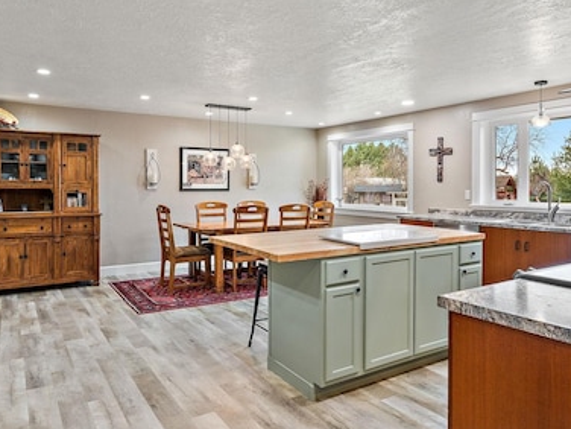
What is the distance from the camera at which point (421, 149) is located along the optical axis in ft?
20.0

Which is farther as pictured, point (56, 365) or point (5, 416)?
point (56, 365)

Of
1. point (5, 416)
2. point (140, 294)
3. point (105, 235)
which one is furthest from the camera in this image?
point (105, 235)

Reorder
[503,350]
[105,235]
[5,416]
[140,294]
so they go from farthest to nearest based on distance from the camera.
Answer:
1. [105,235]
2. [140,294]
3. [5,416]
4. [503,350]

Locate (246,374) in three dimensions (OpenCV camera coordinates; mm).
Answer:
(-258, 1076, 3078)

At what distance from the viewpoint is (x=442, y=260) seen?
326 cm

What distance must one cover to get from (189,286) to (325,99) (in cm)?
285

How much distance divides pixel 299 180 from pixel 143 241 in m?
2.95

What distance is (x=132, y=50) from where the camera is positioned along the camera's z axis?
3428 millimetres

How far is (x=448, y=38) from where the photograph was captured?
307 cm

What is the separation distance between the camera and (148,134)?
656 centimetres

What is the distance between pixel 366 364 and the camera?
2884 mm

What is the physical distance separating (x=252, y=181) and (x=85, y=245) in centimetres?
283

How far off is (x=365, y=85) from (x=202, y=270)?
3635 mm

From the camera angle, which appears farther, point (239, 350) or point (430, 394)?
point (239, 350)

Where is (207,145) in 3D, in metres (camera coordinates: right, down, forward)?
(-1.25, -1.12, 7.07)

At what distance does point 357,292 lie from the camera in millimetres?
2793

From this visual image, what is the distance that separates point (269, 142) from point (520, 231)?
4460 mm

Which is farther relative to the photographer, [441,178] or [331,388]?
[441,178]

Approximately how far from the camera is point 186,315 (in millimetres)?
4428

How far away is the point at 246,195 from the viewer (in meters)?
7.51

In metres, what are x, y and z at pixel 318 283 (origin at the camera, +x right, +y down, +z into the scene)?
(0.20, 0.41, 2.67)

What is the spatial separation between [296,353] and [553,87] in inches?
153
